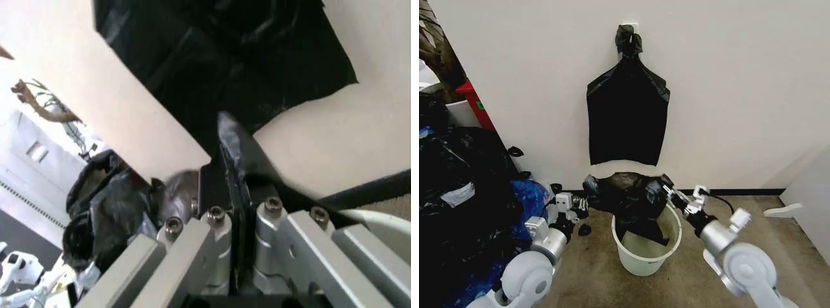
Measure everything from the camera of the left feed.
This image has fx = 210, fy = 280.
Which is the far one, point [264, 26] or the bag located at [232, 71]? the bag located at [232, 71]
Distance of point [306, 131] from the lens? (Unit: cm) about 47.3 centimeters
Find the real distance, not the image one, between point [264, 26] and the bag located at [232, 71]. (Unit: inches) about 3.5 inches
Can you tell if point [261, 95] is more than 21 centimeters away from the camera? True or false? true
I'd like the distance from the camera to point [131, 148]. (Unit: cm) about 73.3 centimeters
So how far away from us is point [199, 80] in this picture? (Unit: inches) about 16.4 inches
